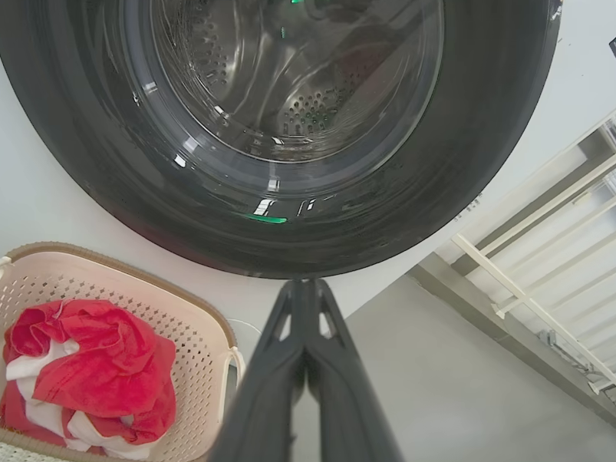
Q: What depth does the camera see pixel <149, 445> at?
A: Approximately 46.6 cm
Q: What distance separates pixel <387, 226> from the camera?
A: Approximately 44.9 cm
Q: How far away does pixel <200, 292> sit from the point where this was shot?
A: Approximately 53.3 cm
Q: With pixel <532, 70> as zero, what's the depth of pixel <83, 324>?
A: Approximately 7.1 cm
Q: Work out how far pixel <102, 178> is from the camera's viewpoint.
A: Approximately 41.3 cm
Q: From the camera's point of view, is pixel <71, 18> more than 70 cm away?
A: No
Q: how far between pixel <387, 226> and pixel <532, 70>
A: Approximately 21.2 cm
